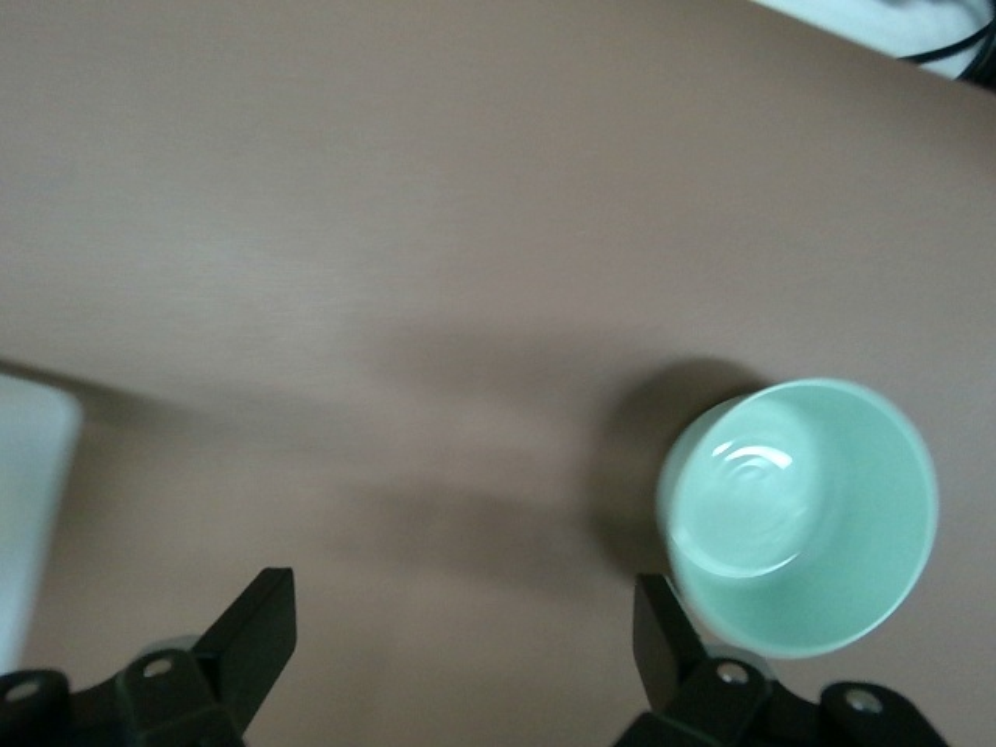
Measured at the fingertips, my distance to the green bowl at (797, 490) is 0.209 meters.
